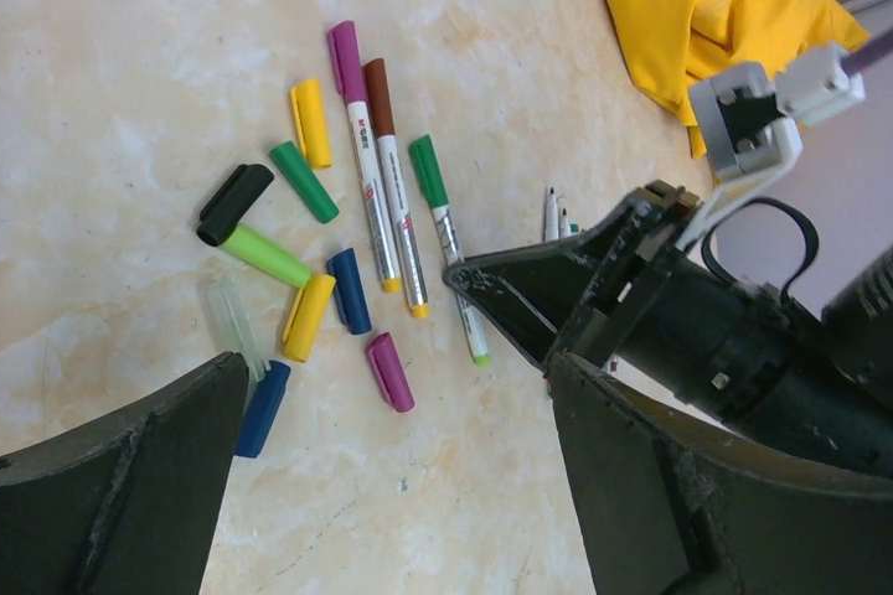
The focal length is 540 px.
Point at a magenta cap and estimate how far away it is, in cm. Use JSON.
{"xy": [382, 356], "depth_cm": 27.0}
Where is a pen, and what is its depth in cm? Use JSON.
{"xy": [375, 73], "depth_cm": 28.3}
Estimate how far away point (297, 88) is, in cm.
25.2
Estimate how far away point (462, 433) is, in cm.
31.9
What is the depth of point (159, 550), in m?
0.096
